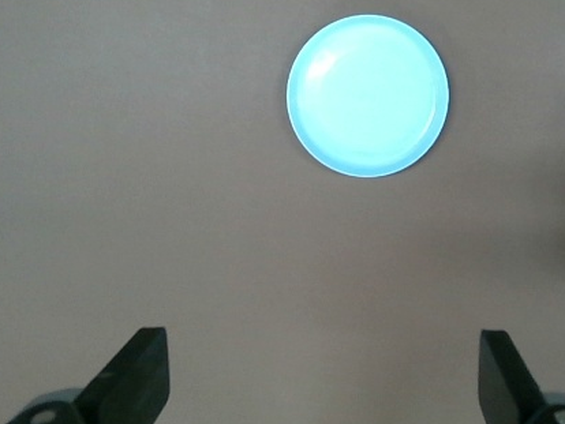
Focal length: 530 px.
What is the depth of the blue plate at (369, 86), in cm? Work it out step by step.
Actual size: about 18.4 cm
Edge pixels: (367, 15), (367, 176)
Size in the image = 176 - 15 = 161 px
Depth = focal length * actual size / size in the image = 530 * 18.4 / 161 = 60.6 cm
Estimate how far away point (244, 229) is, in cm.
65.0
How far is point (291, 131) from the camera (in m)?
0.63
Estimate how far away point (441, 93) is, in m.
0.61
